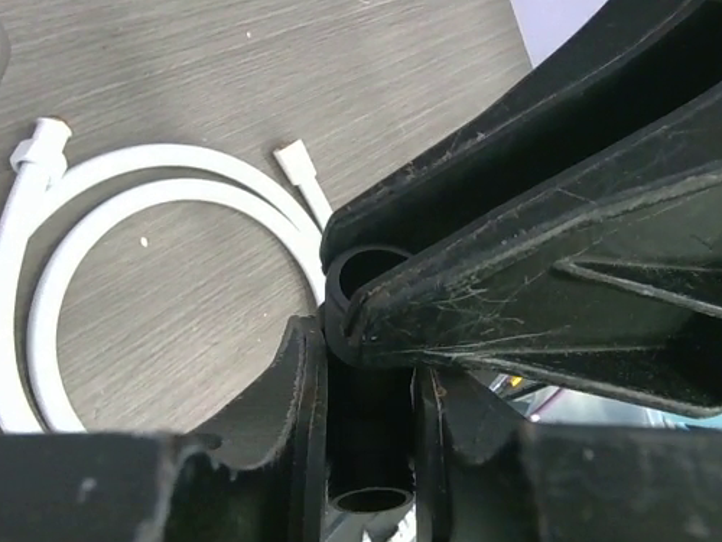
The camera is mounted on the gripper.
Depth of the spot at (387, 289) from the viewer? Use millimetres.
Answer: It's about 91 mm away.
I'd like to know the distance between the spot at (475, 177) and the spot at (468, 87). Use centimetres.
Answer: About 51.3 cm, straight-line.
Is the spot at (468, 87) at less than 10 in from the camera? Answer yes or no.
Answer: no
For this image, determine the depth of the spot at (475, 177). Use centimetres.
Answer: Looks like 10.7 cm.
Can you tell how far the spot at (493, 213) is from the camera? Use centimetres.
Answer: The spot at (493, 213) sits about 9.1 cm away.
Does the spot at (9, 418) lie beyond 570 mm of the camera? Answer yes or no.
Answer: no
